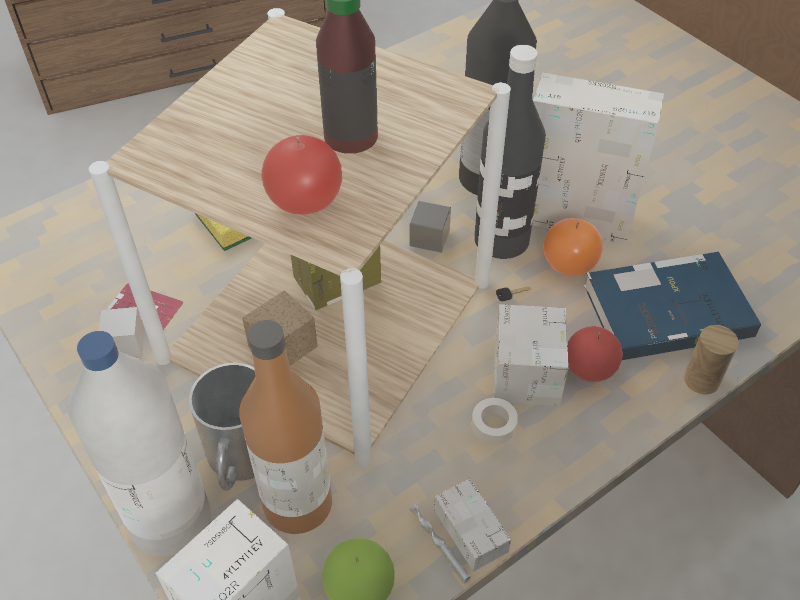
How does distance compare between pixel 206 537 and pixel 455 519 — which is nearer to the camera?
pixel 206 537

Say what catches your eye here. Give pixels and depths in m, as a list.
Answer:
- bottle (138,446): 0.802 m

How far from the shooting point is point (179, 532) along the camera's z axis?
93.6 centimetres

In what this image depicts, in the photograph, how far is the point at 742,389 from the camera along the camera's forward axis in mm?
1122

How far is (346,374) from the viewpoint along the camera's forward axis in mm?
1105

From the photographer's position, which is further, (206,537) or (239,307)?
(239,307)

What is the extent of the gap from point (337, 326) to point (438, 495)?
278 mm

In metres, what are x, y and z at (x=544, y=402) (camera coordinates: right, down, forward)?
(0.170, 0.121, 1.077)

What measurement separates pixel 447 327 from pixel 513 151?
0.233 m

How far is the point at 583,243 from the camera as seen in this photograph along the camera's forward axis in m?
1.162

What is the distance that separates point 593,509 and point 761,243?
85.5 centimetres

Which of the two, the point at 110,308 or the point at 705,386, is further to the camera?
the point at 110,308

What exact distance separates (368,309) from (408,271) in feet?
0.271

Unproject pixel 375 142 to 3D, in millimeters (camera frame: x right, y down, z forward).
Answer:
(-24, -156, 909)

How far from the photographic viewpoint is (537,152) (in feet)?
3.616

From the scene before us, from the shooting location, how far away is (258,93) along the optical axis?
960 millimetres

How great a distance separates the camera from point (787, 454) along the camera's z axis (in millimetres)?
1869

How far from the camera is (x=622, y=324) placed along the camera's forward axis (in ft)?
3.700
